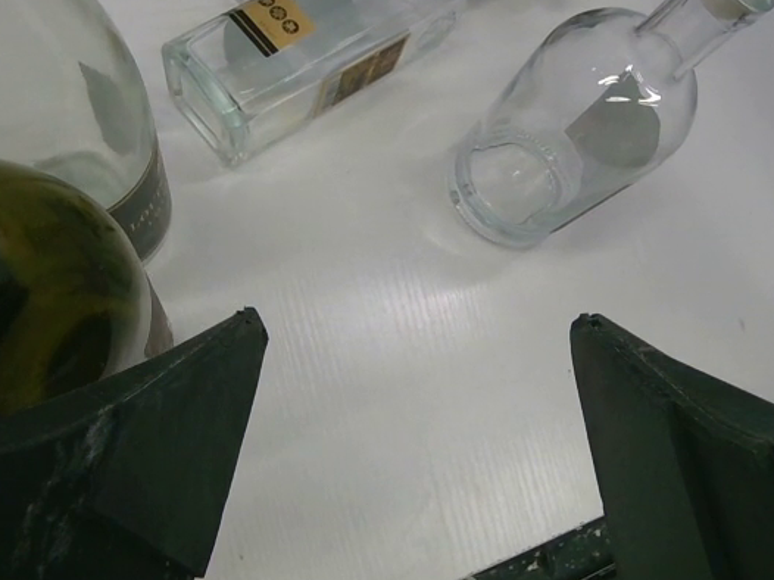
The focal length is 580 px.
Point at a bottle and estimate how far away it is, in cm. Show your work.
Position in the image: (598, 106)
Endpoints: (579, 14), (689, 125)
Apparent size = √((689 - 579)² + (125 - 14)²) = 156 px
Physical size ≈ 7.9 cm
Distance from the camera = focal length × physical size / apparent size = 580 × 7.9 / 156 = 29.4 cm
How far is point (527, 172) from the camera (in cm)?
32.9
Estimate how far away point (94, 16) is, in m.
0.188
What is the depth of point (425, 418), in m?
0.351
